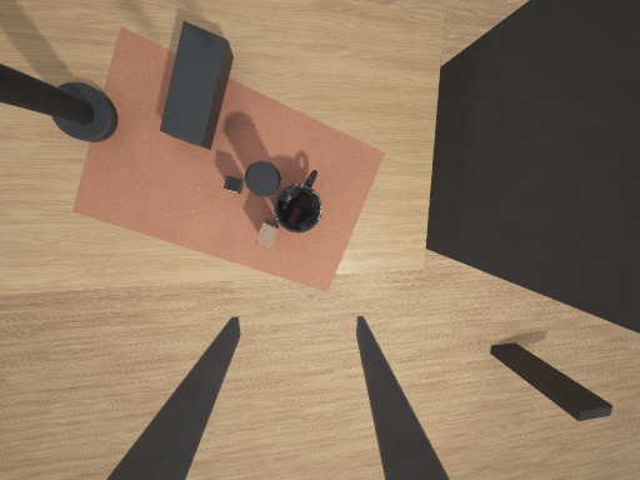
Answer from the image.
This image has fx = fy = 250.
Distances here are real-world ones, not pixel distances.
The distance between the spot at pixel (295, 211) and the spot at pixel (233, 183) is 5.5 in.
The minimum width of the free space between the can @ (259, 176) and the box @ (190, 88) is 3.5 in.
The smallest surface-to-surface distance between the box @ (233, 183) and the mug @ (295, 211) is 2.5 in.
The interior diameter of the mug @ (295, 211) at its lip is 3.1 in.
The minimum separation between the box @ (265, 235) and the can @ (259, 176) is 1.8 in.
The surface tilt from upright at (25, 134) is 90°.
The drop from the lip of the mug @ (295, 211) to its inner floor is 2.9 in.
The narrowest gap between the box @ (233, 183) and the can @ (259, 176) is 0.5 in.
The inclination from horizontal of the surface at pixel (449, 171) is 90°.
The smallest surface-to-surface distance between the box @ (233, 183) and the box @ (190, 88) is 2.4 in.
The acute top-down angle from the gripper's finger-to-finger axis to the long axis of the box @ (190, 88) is 72°.
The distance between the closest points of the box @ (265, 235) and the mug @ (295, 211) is 0.3 in.
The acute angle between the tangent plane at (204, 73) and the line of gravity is 90°.
